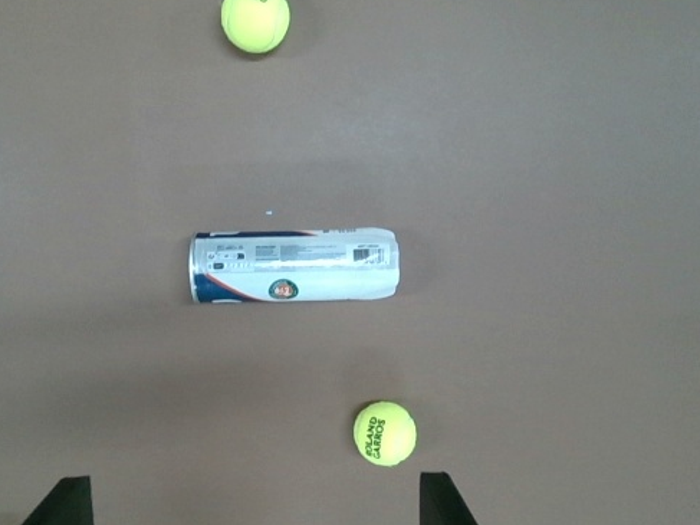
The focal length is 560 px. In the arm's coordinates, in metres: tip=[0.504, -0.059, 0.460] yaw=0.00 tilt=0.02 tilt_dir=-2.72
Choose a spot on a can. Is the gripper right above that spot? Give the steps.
Can: at (295, 263)
Where the gripper would land: (285, 290)
Offset right in the image ≈ 0.010 m
Offset up in the image ≈ 0.027 m
Image right, in the arm's axes = (cos(yaw), sin(yaw)) = (cos(0.00), sin(0.00)) = (1.000, 0.000)
Image up, in the arm's axes = (-sin(yaw), cos(yaw)) = (0.000, 1.000)
Move = offset right × image right + offset up × image up = 0.010 × (1.000, 0.000) + 0.027 × (0.000, 1.000) = (0.010, 0.027) m
Goal = tip + move = (0.504, -0.059) + (0.010, 0.027) = (0.514, -0.032) m
Distance to move = √(0.010² + 0.027²) = 0.029 m
Lined up (within 0.02 m)? 0.029 ≥ 0.02, so no
